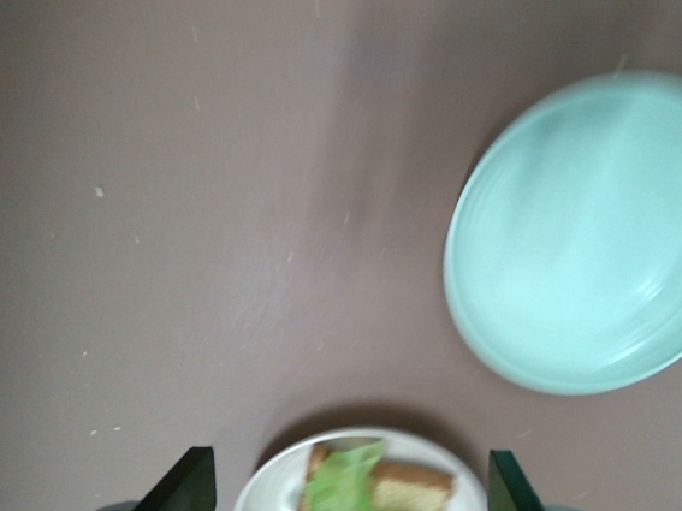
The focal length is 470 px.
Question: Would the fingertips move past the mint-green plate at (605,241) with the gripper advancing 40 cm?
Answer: yes

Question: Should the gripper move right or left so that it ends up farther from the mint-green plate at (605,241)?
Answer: left

